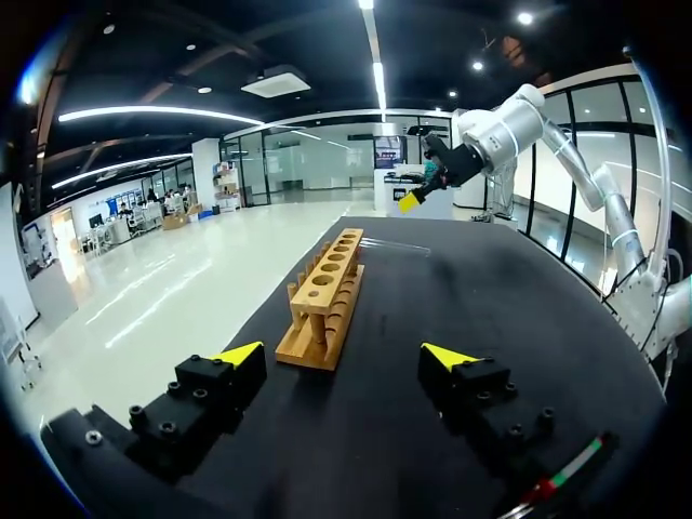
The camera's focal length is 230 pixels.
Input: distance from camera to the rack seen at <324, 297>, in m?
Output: 0.216 m
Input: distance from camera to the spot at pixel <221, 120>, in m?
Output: 3.962 m
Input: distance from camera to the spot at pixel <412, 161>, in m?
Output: 5.129 m
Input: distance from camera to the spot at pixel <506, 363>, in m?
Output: 0.203 m
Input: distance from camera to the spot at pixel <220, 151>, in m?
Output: 5.335 m
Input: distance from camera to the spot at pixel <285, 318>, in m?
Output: 0.324 m
